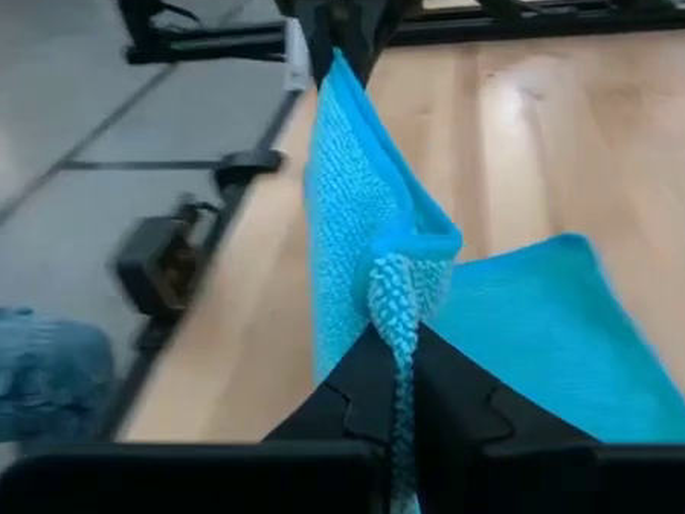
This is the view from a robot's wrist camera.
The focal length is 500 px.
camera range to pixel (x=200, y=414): 0.255m.
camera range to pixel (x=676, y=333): 0.251m.
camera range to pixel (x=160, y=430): 0.250m.
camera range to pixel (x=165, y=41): 0.650m.
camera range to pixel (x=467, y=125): 0.436m.
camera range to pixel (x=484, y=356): 0.252m.
